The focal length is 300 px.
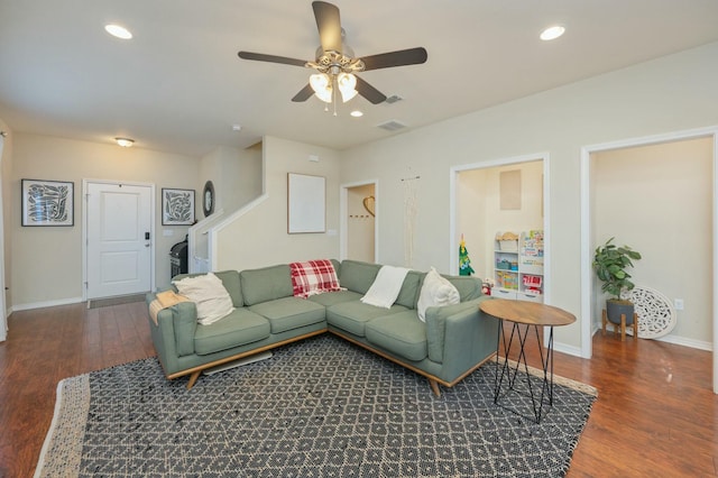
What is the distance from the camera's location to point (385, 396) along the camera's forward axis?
228 cm

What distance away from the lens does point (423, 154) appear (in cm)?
427

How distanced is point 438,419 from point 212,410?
157cm

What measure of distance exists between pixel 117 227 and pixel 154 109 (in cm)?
291

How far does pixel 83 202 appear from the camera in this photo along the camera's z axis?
16.6 feet

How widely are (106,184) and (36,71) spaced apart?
302 cm

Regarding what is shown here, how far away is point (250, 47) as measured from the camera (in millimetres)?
2340

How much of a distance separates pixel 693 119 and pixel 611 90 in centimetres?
65

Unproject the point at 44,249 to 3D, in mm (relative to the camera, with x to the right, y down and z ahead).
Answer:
(-4966, 168, 4766)

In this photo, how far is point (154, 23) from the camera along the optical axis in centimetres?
205

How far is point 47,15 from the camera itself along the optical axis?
1.98 m

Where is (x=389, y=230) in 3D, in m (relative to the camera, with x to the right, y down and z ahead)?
(0.49, -0.13, 4.78)

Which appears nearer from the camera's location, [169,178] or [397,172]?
[397,172]

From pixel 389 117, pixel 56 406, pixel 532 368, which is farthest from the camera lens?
pixel 389 117

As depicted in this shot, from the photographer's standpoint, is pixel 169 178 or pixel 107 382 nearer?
pixel 107 382

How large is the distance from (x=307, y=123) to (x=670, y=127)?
371cm

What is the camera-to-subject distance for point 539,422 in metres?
1.97

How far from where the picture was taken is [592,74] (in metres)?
2.80

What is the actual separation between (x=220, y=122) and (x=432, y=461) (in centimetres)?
433

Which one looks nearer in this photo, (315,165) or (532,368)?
(532,368)

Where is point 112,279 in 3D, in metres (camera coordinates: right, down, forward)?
(-4.36, 0.73, 5.35)

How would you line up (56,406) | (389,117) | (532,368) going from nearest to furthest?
(56,406)
(532,368)
(389,117)

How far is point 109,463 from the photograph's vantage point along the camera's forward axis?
1652 millimetres
